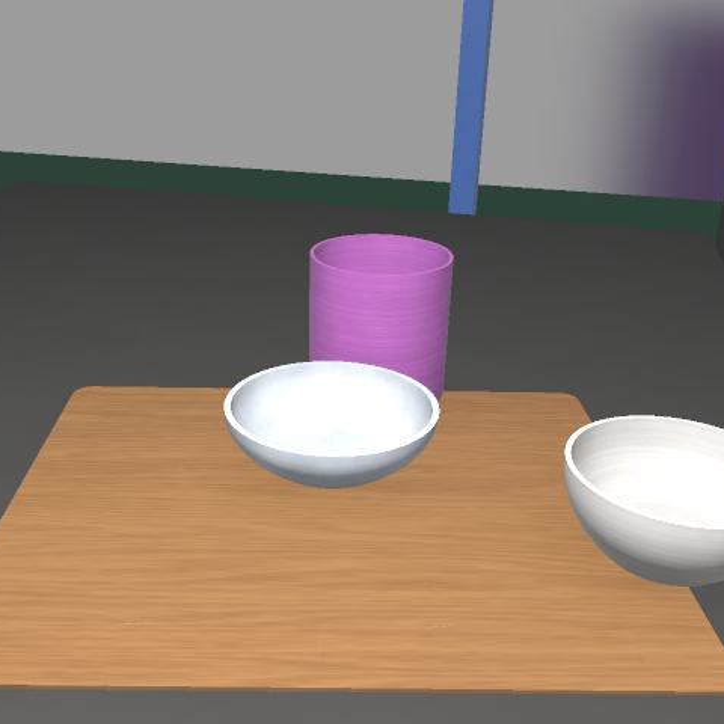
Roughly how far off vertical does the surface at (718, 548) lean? ~9°
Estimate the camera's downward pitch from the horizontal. ~23°
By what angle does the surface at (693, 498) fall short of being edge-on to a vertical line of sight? ~39°
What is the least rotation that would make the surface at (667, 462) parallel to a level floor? ~66°
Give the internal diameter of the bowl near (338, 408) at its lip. ~5.1 in
